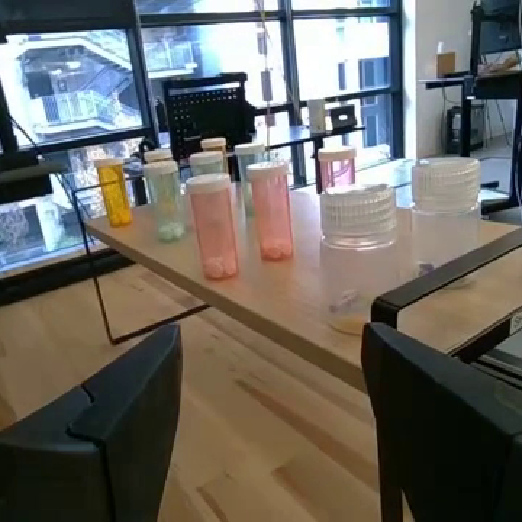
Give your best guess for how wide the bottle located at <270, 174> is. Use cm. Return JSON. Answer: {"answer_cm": 2.2}
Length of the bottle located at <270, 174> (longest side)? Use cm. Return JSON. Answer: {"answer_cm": 6.4}
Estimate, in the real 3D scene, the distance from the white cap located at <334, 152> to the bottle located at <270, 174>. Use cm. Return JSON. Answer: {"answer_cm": 5.8}
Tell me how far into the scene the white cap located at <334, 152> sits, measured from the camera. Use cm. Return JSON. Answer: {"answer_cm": 31.8}
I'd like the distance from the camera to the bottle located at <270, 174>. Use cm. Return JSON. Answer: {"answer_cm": 28.9}
